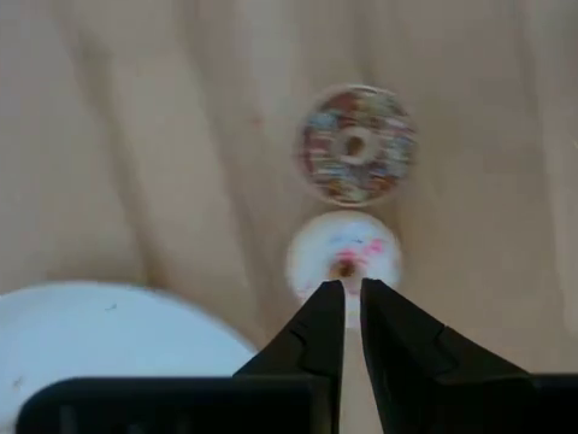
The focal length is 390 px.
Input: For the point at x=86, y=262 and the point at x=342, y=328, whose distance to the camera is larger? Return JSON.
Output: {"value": "point at x=86, y=262"}
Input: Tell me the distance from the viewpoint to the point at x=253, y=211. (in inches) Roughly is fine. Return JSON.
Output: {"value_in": 7}
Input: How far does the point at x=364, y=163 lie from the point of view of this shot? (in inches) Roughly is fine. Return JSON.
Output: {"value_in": 6}
